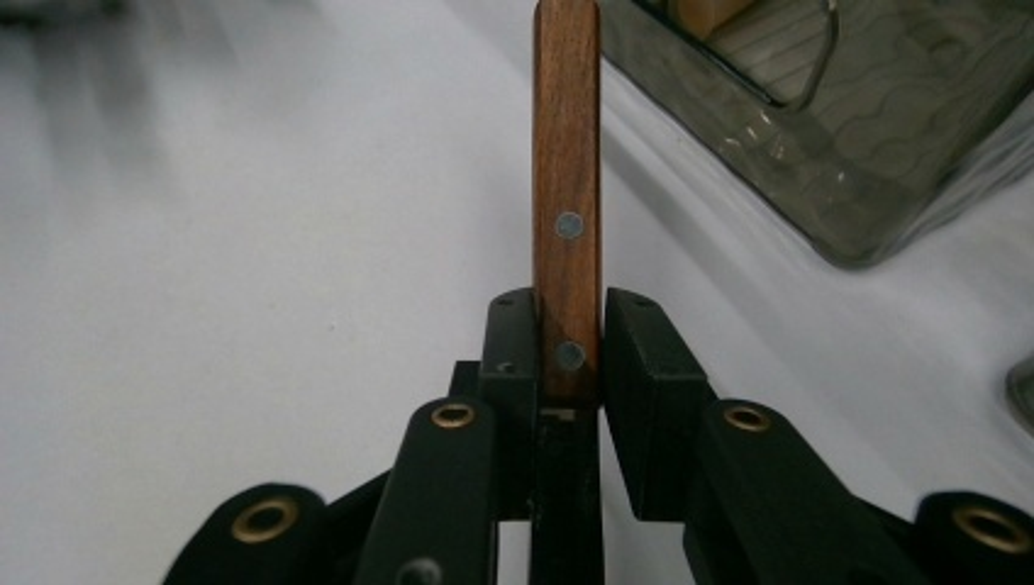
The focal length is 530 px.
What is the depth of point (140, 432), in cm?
14.4
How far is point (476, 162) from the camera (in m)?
0.18
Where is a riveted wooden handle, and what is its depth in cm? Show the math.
Pixel: (564, 157)
Opposite edges: (535, 203), (598, 203)
Size in the image = 598 - 535 = 63 px
Real size ~ 1.1 cm
Depth = focal length * real size / size in the image = 530 * 1.1 / 63 = 9.3 cm
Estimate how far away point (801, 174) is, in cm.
13.9
